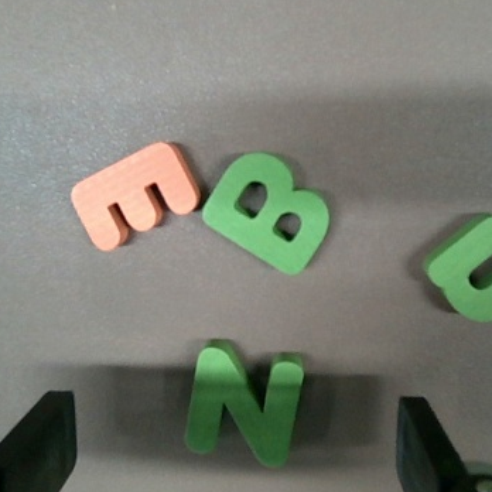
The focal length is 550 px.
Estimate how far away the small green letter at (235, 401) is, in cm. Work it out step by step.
True size ~ 3.0 cm
Endpoints: (192, 393), (296, 413)
Apparent size = sqrt((296 - 192)**2 + (413 - 393)**2) = 106 px
Depth = focal length * true size / apparent size = 550 * 3.0 / 106 = 15.6 cm
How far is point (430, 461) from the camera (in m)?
0.118
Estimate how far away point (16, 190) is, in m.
0.156
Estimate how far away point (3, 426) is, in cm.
16.5
